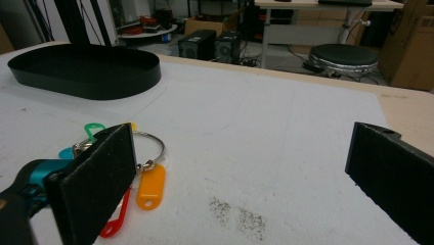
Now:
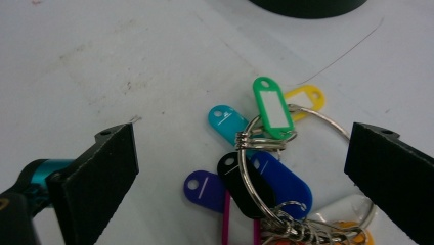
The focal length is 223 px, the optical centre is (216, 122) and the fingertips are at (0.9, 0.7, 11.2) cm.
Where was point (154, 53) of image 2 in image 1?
[13, 140]
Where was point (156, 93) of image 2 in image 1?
[15, 159]
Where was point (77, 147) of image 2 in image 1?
out of view
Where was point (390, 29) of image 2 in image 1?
[170, 90]
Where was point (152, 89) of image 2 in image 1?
[11, 158]
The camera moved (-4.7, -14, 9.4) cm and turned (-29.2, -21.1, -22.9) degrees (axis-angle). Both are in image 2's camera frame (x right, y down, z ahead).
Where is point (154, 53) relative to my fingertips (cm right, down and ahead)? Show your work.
Same point in image 1: (13, 140)
Lens distortion: small
Corrected for the turn = (13, 140) rotated by (29.2, 21.1, 22.9) degrees = (139, -32)
Disparity in y = -32 - 53 = -85 px
Pixels from centre = -32 - 122 = -154 px
Depth = (focal length * move down - pixels from centre * move ahead) / disparity = (223 * (-14) - (-154) * 9.4) / (-85) = (-3122 - (-1447.6)) / (-85) = -1674.4 / (-85) = 19.7 cm
Right of the camera = (x - centre x) * depth / focal length = (154 - 216) * 19.7 / 223 = -5.5 cm
Down from the camera = (y - centre y) * depth / focal length = (53 - 122) * 19.7 / 223 = -6.1 cm
Offset = (right, down, depth) - fingertips = (-5.5, -6.1, 19.7) - (0.9, 0.7, 11.2) = (-6.4, -6.8, 8.5) cm
Between the fingers? no
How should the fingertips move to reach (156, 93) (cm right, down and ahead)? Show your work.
Same point in image 1: (15, 159)
Lens distortion: small
Corrected for the turn = (15, 159) rotated by (29.2, 21.1, 22.9) degrees = (138, -12)
Disparity in y = -12 - 93 = -105 px
Pixels from centre = -12 - 122 = -134 px
Depth = (focal length * move down - pixels from centre * move ahead) / disparity = (223 * (-14) - (-134) * 9.4) / (-105) = (-3122 - (-1259.6)) / (-105) = -1862.4 / (-105) = 17.7 cm
Right of the camera = (x - centre x) * depth / focal length = (156 - 216) * 17.7 / 223 = -4.8 cm
Down from the camera = (y - centre y) * depth / focal length = (93 - 122) * 17.7 / 223 = -2.3 cm
Offset = (right, down, depth) - fingertips = (-4.8, -2.3, 17.7) - (0.9, 0.7, 11.2) = (-5.7, -3.0, 6.5) cm
Between the fingers? no
